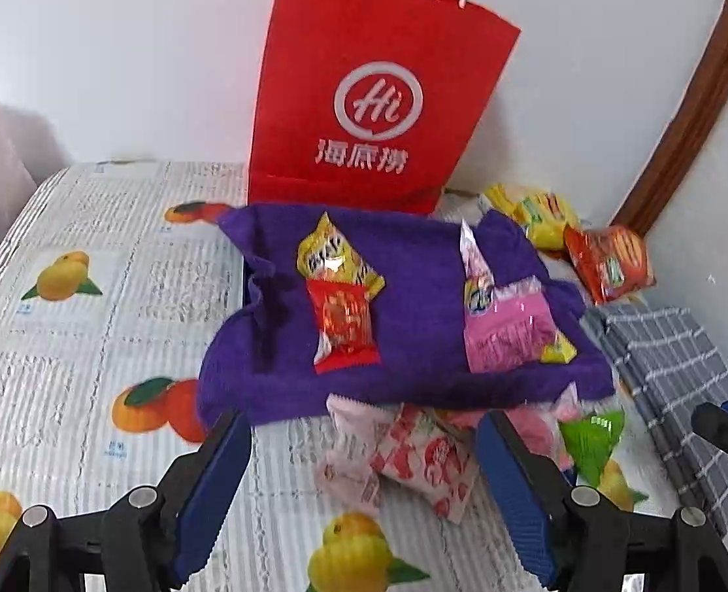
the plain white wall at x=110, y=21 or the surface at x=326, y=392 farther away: plain white wall at x=110, y=21
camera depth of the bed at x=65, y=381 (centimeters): 23.9
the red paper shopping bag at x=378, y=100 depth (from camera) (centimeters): 35.1
